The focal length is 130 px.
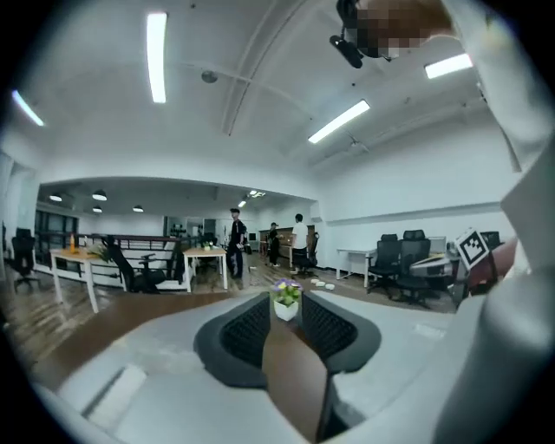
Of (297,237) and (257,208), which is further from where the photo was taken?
(257,208)

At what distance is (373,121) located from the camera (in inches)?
67.54

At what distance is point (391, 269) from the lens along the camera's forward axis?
1678 mm

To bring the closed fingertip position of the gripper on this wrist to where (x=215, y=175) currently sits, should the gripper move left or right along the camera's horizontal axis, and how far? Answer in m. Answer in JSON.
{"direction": "left", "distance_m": 1.297}

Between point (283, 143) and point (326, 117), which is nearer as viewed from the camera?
point (326, 117)

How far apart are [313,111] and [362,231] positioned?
2.679m

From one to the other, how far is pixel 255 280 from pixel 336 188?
3016mm

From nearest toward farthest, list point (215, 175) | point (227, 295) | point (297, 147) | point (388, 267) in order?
point (227, 295)
point (388, 267)
point (215, 175)
point (297, 147)

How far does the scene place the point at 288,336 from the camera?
32.4 cm

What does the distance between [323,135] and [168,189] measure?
5.508 metres

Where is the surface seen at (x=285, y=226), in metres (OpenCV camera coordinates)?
(0.208, 0.076, 5.167)

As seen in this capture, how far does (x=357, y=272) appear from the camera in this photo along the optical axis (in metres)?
2.817

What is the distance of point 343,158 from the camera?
291.6 centimetres

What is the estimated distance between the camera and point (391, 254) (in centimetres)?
193.3

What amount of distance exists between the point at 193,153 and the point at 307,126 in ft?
7.772

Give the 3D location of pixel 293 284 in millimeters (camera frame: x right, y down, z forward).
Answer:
(46, 211, 440)

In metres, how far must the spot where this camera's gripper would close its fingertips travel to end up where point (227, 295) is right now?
0.652

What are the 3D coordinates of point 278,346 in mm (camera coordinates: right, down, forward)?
(-5, 336, 283)

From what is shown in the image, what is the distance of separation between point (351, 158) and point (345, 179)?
0.544 m

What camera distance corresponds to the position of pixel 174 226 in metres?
4.750

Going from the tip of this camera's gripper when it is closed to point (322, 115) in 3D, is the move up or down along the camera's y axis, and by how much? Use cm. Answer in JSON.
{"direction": "up", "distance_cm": 207.5}

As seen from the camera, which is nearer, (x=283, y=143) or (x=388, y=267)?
(x=388, y=267)

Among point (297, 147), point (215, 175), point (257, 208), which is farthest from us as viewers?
point (257, 208)

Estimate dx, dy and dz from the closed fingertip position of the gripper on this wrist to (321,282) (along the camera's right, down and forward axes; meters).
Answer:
(0.247, 0.307, 0.651)

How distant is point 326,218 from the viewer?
11.429 ft

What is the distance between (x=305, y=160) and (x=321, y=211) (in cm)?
151.5

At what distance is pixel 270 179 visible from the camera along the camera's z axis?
9.645ft
